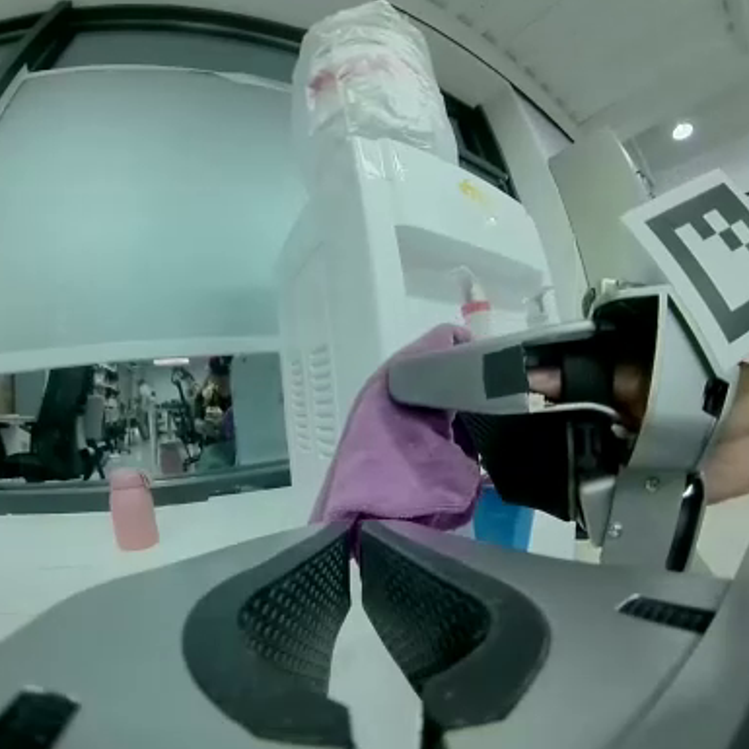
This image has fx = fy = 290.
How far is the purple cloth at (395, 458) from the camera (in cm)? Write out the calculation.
Real size ~ 7.0 cm
Edge pixels: (342, 438), (478, 490)
Apparent size = sqrt((478 - 342)**2 + (490 - 438)**2) = 146 px
Distance = focal length * real size / apparent size = 290 * 7.0 / 146 = 13.9 cm
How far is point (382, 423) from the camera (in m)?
0.146
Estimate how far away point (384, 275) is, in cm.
20.5
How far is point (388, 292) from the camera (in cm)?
20.5
